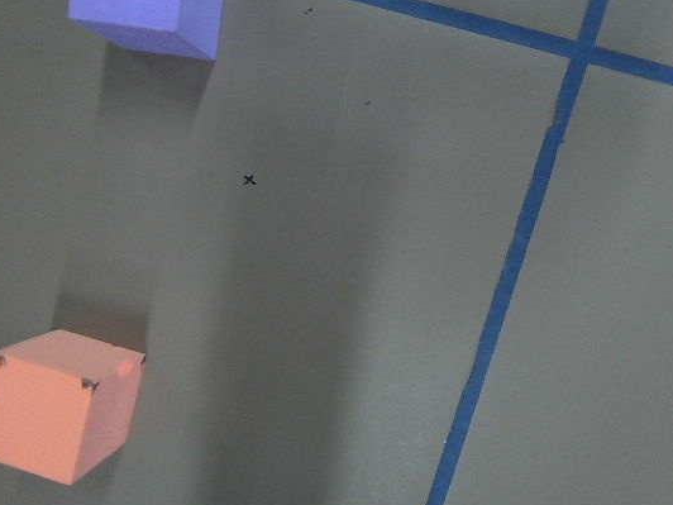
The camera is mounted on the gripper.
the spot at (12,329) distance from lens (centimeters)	38.3
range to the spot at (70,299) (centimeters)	37.7
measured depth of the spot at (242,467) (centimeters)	37.4
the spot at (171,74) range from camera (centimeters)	35.8
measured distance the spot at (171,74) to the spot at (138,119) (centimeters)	3.5
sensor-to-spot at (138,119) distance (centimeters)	36.3
